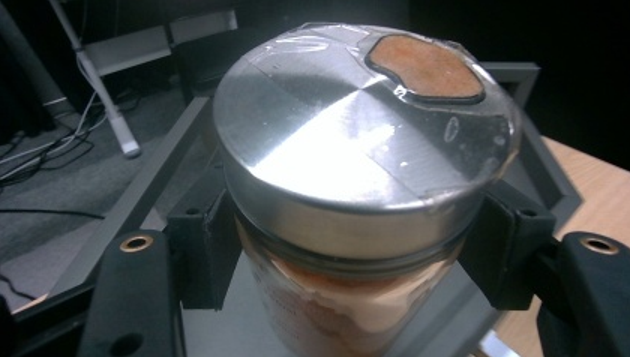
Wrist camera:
**Question:** Depth estimate for the spot at <57, 200>, please. No need to be exact.
**Answer:** 1.4 metres.

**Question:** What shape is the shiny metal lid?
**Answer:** Round, like a short cylinder

**Question:** How far is the spot seen at <168, 158> from me, looking through this camera? No need to be exact.
**Answer:** 0.2 metres.

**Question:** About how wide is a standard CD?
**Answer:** 12 centimetres

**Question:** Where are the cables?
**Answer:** The cables are on the grey floor at the left.

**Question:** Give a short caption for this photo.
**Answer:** Gripper around a jar with a metal lid

